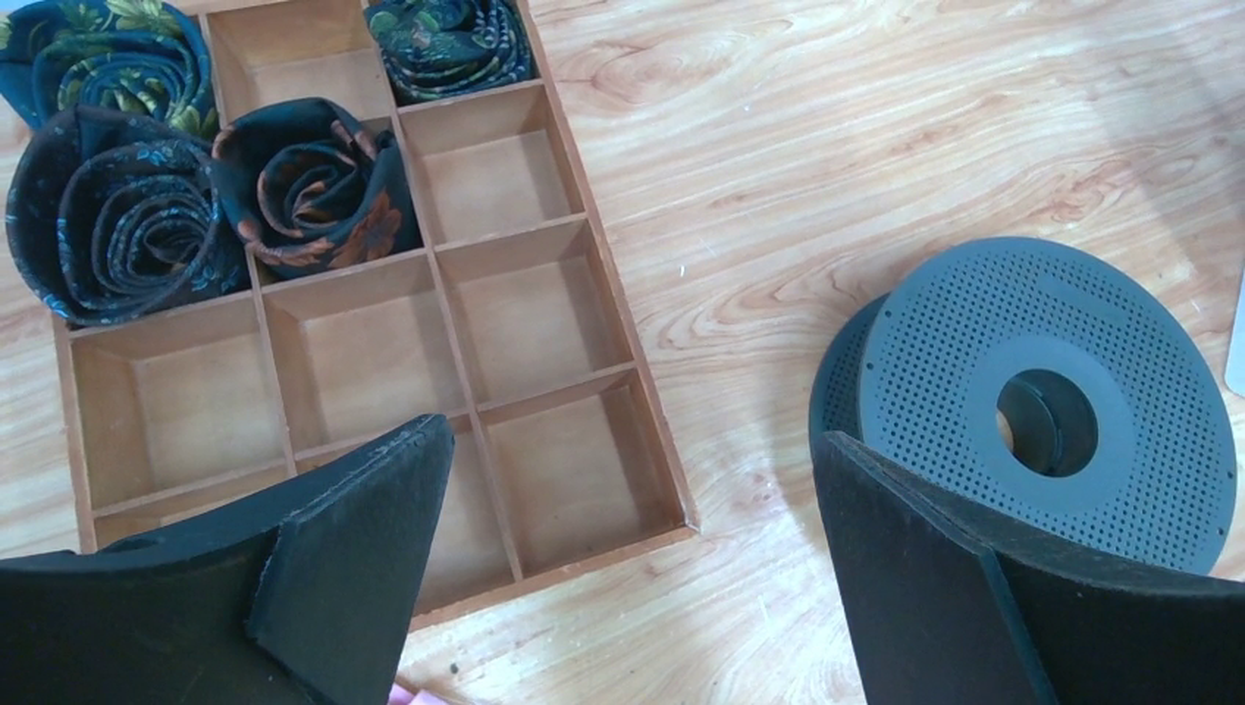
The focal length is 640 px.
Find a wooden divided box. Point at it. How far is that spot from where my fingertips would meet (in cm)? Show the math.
Where the fingertips would meet: at (630, 438), depth ≈ 14.9 cm
Wooden divided box: at (551, 483), depth ≈ 34.0 cm
Ahead = object depth - fingertip depth = 34.0 - 14.9 = 19.1 cm
Right of the fingertips ≈ -4.3 cm
Down from the fingertips ≈ 4.8 cm
Distance = √(ahead² + right² + down²) = √(19.1² + (-4.3)² + 4.8²) = 20.2 cm
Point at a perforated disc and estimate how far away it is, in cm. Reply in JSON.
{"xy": [1018, 329], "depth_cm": 32.6}
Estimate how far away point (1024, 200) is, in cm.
42.3
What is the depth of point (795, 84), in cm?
42.7
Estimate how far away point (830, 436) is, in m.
0.137
